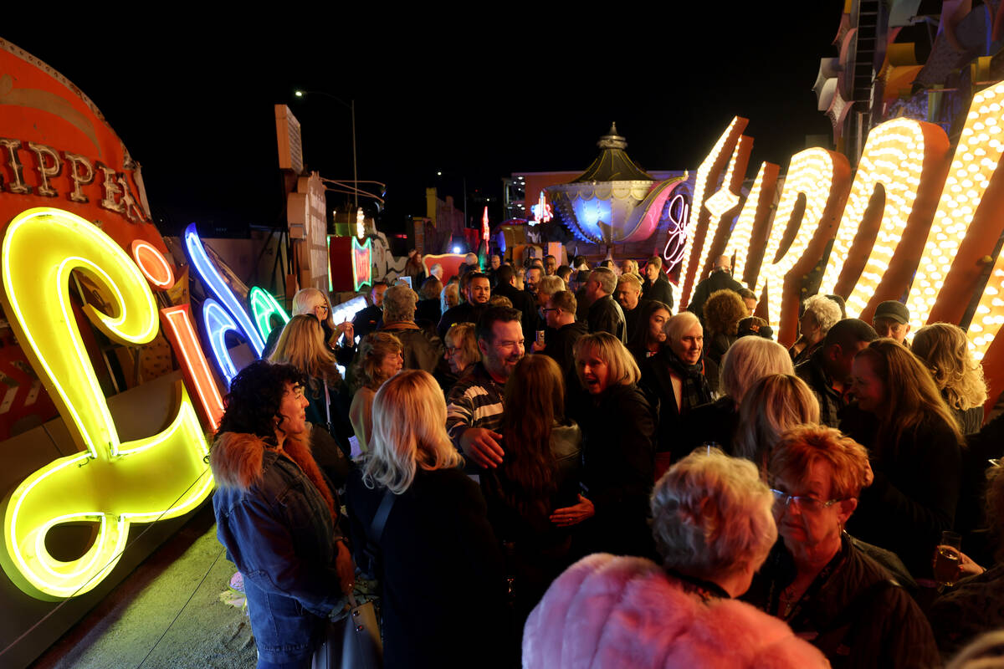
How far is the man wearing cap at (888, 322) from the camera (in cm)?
432.4
